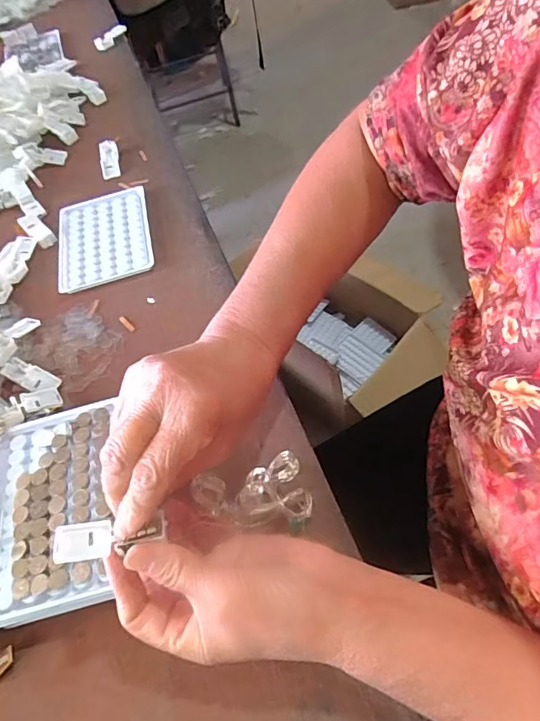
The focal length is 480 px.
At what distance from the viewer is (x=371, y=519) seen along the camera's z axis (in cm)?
55.5

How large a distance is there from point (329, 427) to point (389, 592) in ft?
3.141

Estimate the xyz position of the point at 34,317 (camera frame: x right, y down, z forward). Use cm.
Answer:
(-22.0, -4.0, 45.1)

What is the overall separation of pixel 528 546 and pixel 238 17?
2706 millimetres

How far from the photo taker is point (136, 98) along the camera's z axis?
64.9cm

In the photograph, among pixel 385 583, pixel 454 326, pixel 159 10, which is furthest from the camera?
pixel 159 10

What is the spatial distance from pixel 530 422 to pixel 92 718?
290 mm

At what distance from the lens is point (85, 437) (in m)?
0.338

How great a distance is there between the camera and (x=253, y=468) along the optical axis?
333 mm

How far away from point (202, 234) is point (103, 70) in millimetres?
423

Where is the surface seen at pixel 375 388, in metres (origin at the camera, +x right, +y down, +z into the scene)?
(0.217, 0.058, 0.996)

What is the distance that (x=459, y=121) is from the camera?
0.896 feet

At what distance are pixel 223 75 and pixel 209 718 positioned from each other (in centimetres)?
222.6

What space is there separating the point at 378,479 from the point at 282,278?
0.332m

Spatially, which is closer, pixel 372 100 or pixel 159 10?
pixel 372 100

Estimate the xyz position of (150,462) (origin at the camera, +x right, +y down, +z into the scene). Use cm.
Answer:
(-5.8, 5.0, 23.5)

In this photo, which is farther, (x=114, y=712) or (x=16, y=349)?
(x=16, y=349)

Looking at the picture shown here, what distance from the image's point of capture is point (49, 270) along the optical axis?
0.492 metres

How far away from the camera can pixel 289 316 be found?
31.6 cm

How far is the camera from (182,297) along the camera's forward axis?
444mm

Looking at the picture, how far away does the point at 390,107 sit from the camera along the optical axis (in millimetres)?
324

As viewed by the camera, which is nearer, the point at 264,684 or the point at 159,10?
the point at 264,684

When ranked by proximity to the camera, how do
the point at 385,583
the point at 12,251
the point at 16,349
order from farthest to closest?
1. the point at 12,251
2. the point at 16,349
3. the point at 385,583
